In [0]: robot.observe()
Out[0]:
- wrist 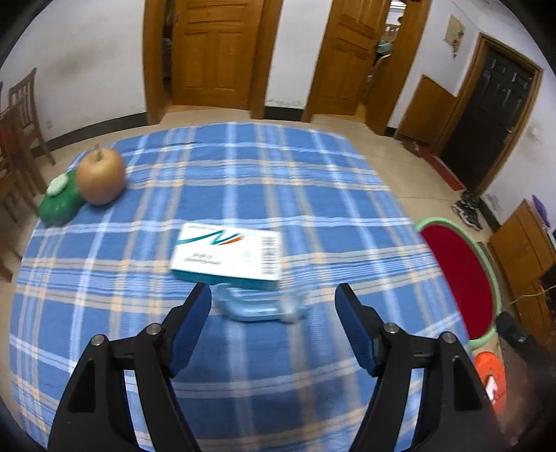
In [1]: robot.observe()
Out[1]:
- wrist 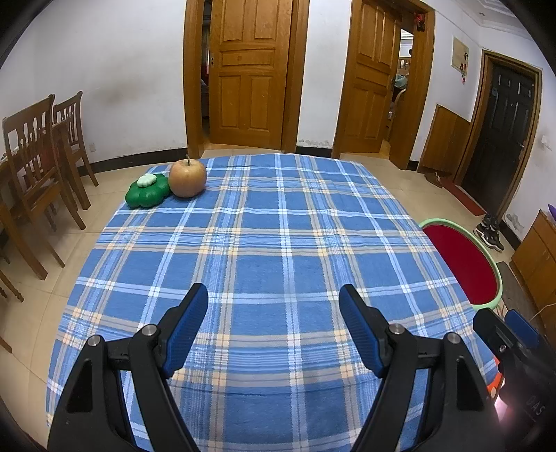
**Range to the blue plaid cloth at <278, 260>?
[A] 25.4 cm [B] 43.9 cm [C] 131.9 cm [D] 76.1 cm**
A

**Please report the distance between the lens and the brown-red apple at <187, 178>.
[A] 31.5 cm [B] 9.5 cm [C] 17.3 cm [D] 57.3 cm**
A

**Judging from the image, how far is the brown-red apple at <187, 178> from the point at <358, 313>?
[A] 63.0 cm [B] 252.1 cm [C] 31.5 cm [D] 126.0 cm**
C

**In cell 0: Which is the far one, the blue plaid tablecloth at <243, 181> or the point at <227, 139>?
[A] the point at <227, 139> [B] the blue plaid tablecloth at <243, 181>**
A

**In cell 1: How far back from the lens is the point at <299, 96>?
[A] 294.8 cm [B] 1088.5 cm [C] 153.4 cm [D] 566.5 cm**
C

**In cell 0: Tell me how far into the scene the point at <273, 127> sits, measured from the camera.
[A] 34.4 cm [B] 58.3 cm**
A

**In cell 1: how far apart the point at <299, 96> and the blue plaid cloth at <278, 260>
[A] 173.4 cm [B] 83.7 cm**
A

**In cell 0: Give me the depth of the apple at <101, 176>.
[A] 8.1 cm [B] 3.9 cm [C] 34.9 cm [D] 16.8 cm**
D

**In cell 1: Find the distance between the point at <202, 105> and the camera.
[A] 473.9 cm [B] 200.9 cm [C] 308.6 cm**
B

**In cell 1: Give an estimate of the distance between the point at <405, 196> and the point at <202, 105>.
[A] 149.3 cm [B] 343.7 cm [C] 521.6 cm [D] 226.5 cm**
D

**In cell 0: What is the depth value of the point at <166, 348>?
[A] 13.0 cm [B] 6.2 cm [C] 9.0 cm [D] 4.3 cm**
B

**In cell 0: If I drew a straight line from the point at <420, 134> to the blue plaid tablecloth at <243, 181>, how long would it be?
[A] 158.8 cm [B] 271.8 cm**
B

